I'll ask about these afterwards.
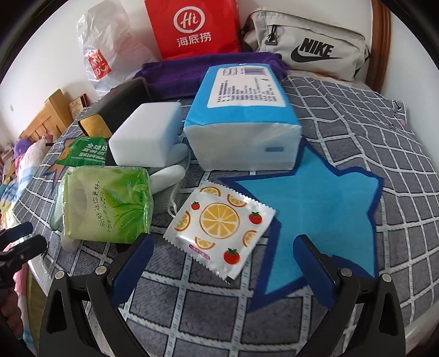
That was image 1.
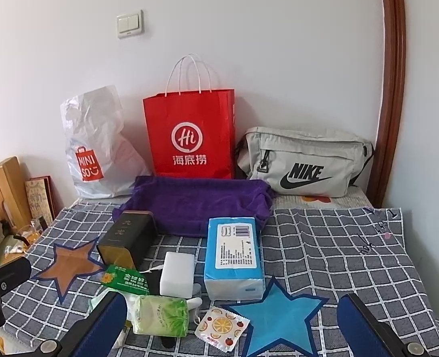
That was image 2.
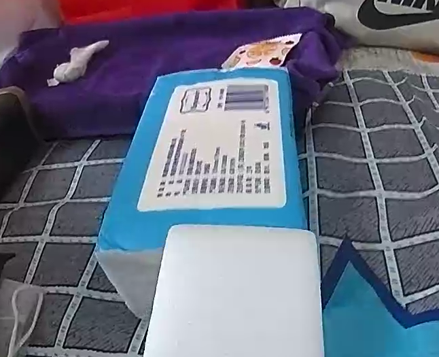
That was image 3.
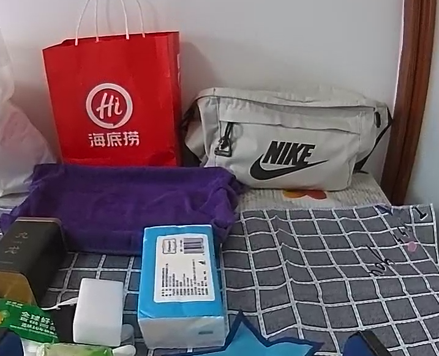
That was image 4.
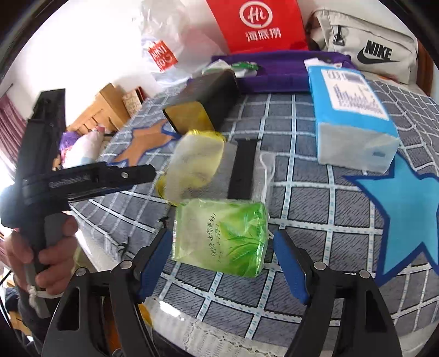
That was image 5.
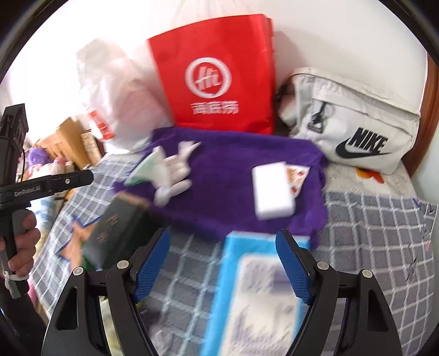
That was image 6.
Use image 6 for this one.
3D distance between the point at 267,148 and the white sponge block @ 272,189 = 12.4 cm
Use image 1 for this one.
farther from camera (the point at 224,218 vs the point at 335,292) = The point at 224,218
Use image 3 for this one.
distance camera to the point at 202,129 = 21.8 cm
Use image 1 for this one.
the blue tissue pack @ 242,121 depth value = 11.2 cm
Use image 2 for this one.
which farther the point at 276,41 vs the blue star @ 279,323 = The point at 276,41
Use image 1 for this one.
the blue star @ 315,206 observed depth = 12.1 cm
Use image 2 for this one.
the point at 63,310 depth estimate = 33.3 cm
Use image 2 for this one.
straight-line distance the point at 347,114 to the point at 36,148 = 117.9 cm
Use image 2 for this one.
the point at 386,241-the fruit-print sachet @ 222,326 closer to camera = The fruit-print sachet @ 222,326
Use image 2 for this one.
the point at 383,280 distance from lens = 35.9 cm
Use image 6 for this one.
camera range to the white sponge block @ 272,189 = 22.7 cm
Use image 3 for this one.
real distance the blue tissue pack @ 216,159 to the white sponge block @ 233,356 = 11.1 cm
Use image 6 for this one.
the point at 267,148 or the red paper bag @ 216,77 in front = The red paper bag @ 216,77
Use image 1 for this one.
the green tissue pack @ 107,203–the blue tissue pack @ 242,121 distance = 11.3 cm
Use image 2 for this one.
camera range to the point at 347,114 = 69.6 cm
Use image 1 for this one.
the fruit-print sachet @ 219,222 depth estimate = 12.3 cm
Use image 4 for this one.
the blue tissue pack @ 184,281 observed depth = 39.6 cm
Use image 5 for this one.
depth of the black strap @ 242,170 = 17.0 cm
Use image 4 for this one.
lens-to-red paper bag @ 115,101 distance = 63.8 cm
